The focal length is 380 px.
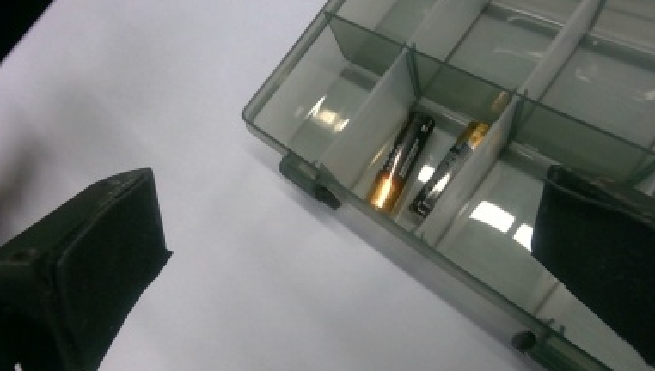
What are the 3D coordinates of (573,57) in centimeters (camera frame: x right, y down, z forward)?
(11.2, -5.9, 17.2)

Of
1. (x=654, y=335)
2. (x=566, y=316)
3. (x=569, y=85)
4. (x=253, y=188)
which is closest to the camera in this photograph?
(x=654, y=335)

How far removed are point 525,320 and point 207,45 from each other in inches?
9.60

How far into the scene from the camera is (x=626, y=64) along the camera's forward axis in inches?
6.48

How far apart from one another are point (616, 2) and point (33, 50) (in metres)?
0.424

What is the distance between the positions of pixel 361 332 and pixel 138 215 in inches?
4.71

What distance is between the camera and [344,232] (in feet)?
0.597

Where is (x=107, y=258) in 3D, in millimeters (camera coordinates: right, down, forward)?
(-40, 13, 67)

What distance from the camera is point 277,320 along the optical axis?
0.588 ft

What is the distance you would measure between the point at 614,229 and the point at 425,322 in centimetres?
10.3

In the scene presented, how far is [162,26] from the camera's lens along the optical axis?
27.9 cm

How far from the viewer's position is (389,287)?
167mm

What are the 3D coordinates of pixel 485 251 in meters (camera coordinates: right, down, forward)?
(0.067, 0.028, 0.160)

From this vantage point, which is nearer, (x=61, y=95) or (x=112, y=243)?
(x=112, y=243)

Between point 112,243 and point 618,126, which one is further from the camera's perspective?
point 618,126

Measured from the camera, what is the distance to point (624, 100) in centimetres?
16.1

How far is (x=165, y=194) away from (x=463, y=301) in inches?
6.91

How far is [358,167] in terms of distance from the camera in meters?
0.177

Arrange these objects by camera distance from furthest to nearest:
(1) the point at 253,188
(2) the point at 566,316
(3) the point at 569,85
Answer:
(1) the point at 253,188 > (3) the point at 569,85 > (2) the point at 566,316

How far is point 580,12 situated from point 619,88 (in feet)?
0.153

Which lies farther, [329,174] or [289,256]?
[289,256]

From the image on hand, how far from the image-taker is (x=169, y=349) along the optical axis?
19.2 centimetres

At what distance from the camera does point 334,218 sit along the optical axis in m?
0.186
